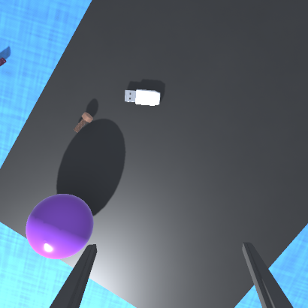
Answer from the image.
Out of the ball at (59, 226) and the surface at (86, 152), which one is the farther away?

The surface at (86, 152)

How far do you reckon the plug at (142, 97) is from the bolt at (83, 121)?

2.7in

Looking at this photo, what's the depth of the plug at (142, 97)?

11.0in

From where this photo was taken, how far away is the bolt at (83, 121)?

11.5in

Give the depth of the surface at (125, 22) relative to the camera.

10.8in

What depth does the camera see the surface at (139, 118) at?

11.5in

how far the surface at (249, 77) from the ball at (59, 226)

9.4in

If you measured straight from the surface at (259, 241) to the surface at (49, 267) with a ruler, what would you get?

10.2in

